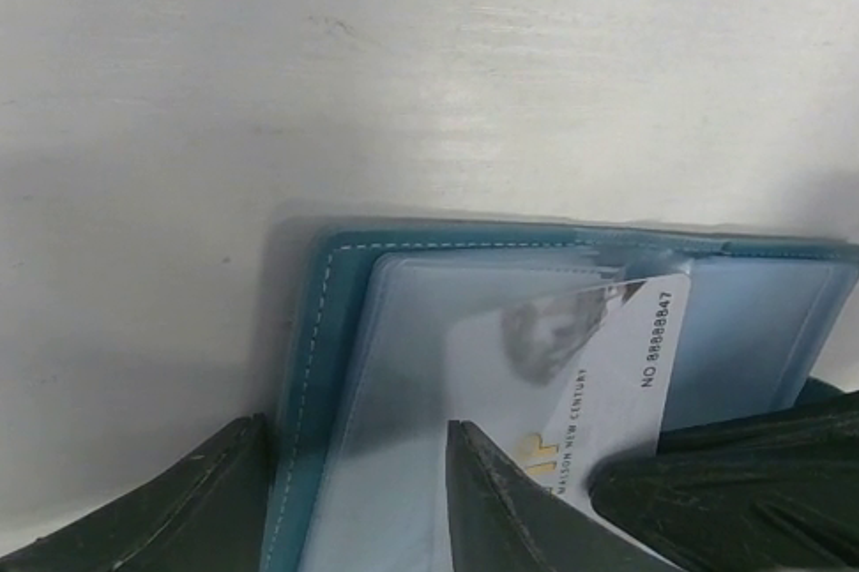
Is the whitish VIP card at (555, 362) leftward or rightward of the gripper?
right
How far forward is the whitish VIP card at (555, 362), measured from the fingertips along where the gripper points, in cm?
1.5 centimetres
